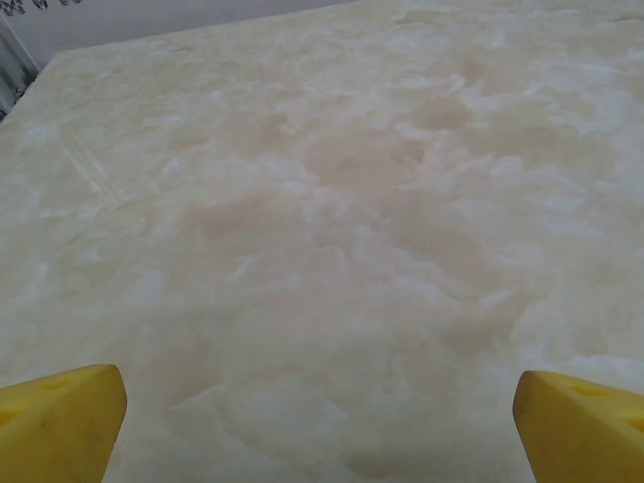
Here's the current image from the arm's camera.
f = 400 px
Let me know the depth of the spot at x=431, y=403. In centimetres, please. About 14.7 centimetres from the camera.
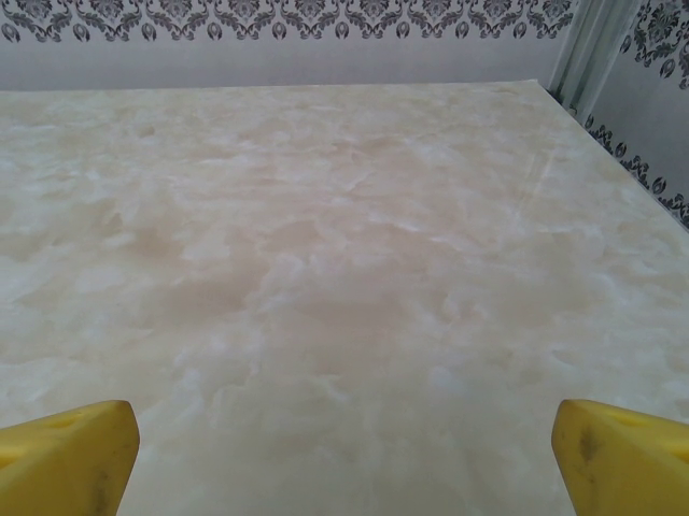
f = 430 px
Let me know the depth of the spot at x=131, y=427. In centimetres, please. About 9.2 centimetres from the camera.
